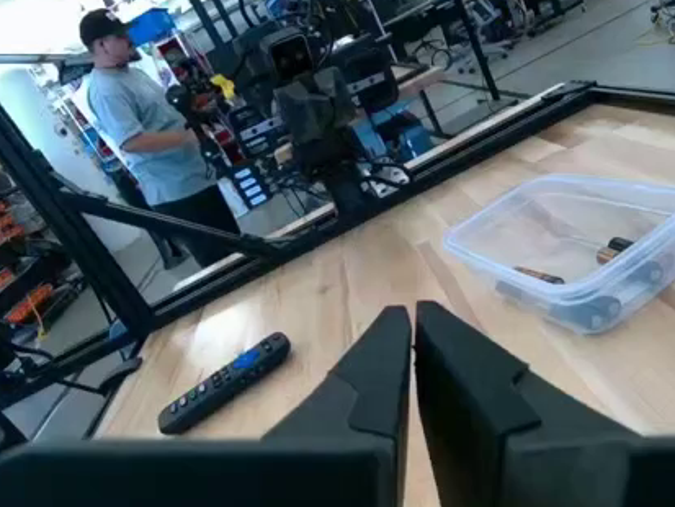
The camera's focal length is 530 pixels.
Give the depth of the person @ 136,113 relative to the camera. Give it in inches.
About 79.2 in
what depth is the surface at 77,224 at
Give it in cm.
About 71.7 cm
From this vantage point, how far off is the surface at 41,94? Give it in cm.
About 435.0 cm
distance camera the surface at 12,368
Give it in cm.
About 80.7 cm
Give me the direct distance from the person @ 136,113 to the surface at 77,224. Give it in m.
About 1.441 m
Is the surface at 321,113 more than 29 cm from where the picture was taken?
Yes
